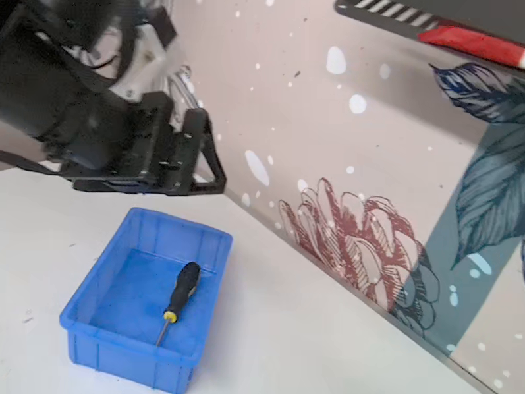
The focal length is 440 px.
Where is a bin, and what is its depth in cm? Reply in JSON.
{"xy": [125, 362], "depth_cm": 41.5}
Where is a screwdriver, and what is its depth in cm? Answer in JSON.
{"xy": [181, 294], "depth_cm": 50.4}
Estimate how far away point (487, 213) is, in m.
0.502
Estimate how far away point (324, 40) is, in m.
0.590
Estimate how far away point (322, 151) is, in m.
0.634
